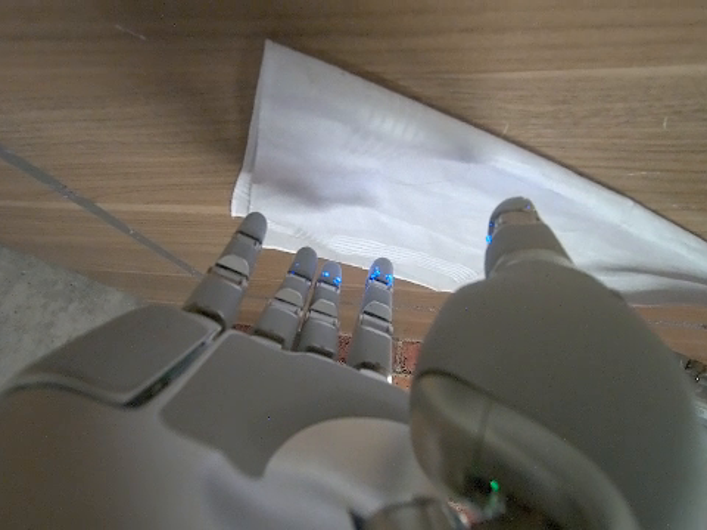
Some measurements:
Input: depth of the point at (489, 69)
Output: Depth: 13.5 centimetres.
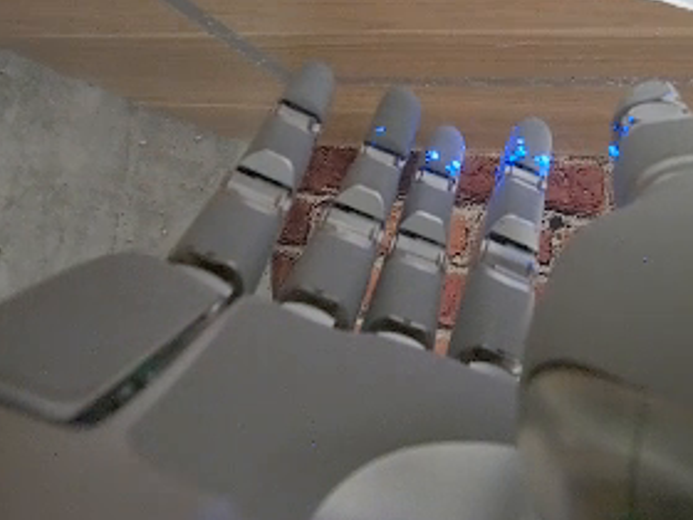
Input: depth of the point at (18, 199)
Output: Depth: 52.7 centimetres.
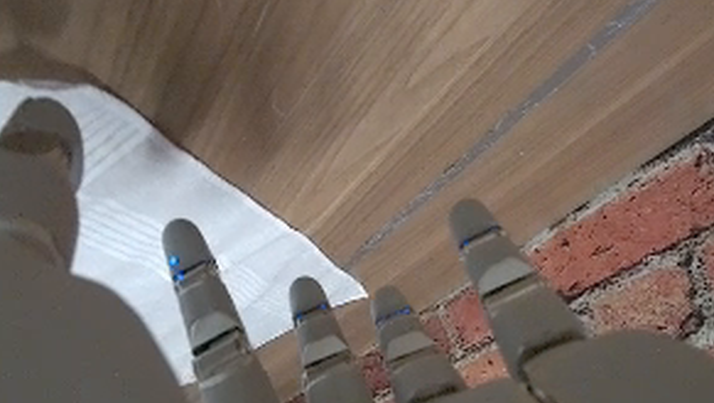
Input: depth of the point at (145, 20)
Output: Depth: 16.5 centimetres.
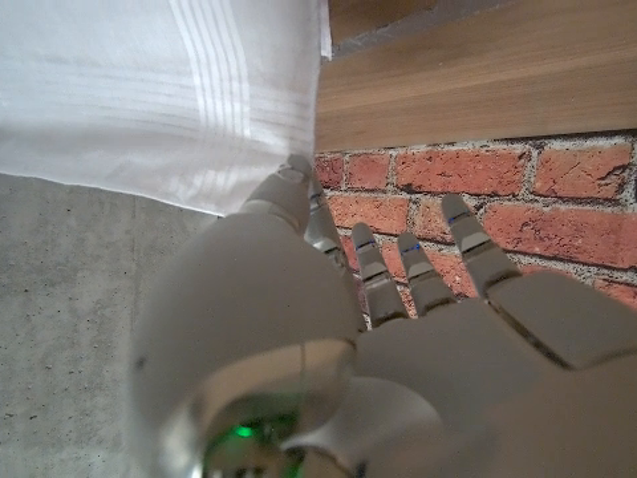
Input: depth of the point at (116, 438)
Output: Depth: 78.2 centimetres.
